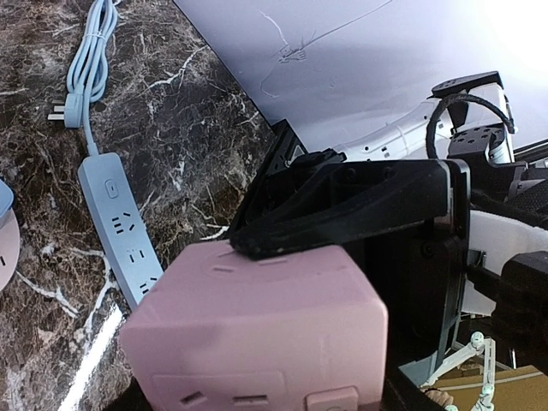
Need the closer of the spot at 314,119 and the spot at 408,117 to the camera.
spot at 408,117
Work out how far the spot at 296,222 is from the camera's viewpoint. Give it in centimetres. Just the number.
8.9
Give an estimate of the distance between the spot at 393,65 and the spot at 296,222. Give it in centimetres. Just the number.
56.4
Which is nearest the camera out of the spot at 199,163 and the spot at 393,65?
spot at 199,163
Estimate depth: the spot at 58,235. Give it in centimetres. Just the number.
23.0
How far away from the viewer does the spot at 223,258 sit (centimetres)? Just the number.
9.0
